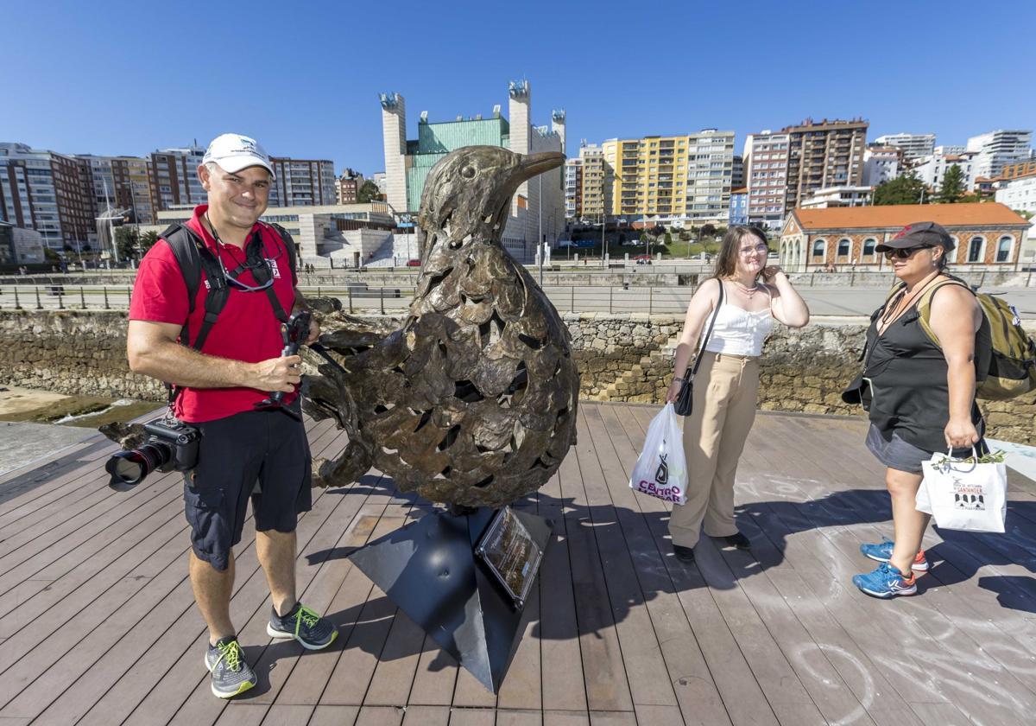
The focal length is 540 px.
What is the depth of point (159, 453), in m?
1.83
